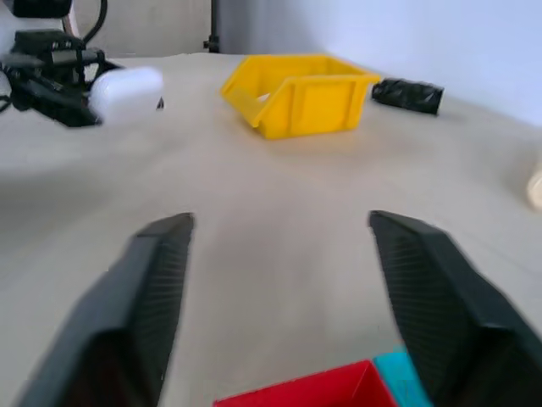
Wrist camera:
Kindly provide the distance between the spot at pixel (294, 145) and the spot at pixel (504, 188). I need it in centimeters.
24cm
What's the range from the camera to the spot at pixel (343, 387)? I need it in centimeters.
15cm
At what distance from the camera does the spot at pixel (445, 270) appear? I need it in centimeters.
6cm
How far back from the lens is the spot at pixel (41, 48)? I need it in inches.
10in
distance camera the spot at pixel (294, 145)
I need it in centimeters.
42cm
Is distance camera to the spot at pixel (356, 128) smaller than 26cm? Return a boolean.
False
